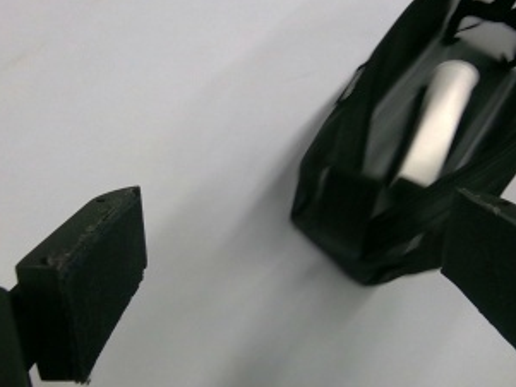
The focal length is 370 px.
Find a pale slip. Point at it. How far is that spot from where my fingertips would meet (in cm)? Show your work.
Where the fingertips would meet: pixel (294, 206), depth ≈ 11.4 cm
Pale slip: pixel (434, 122), depth ≈ 21.3 cm
Forward = object depth − fingertip depth = 21.3 − 11.4 = 9.9 cm
Right of the fingertips ≈ 8.9 cm
Down from the fingertips ≈ -4.2 cm
Total distance = √(forward² + right² + down²) = √(9.9² + 8.9² + (-4.2)²) = 14.0 cm
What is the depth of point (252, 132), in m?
0.230
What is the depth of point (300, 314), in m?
0.183
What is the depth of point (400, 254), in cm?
15.0
